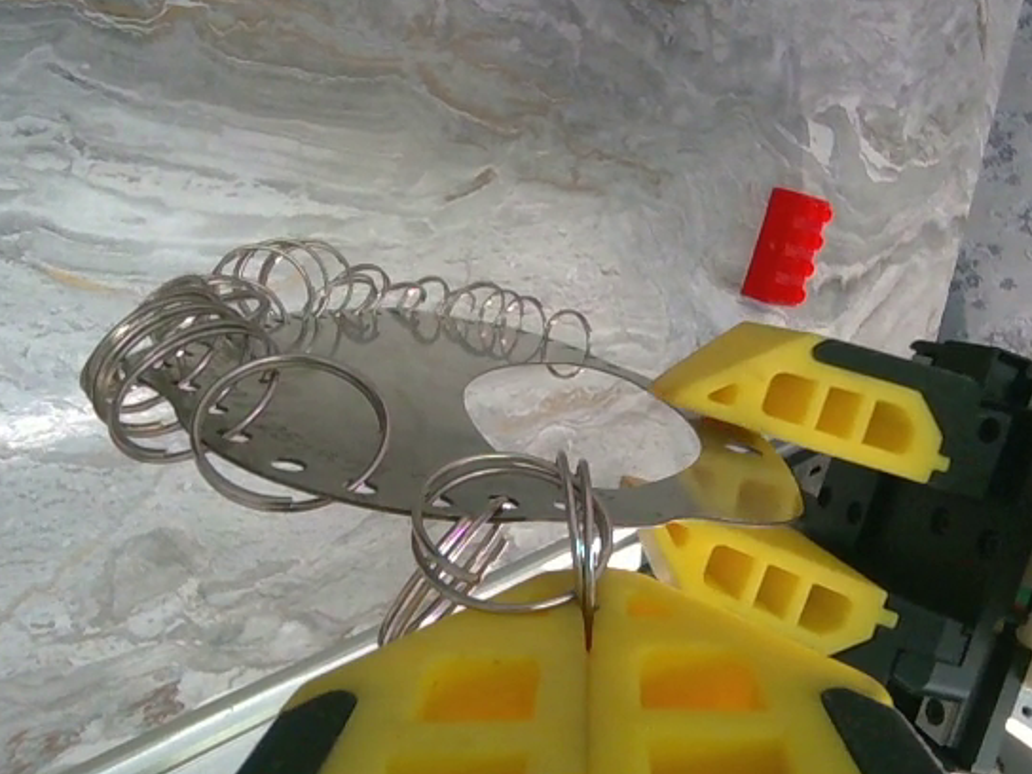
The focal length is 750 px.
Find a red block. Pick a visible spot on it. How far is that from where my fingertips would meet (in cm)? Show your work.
Where the fingertips would meet: pixel (583, 613), depth ~ 9.3 cm
Red block: pixel (788, 241), depth ~ 41.3 cm
Ahead = object depth - fingertip depth = 41.3 - 9.3 = 32.0 cm
Right of the fingertips ~ 11.8 cm
Down from the fingertips ~ -8.6 cm
Straight-line distance = sqrt(ahead**2 + right**2 + down**2) = sqrt(32.0**2 + 11.8**2 + (-8.6)**2) = 35.2 cm
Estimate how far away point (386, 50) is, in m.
0.253
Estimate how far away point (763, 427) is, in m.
0.172
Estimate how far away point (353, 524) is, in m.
0.311
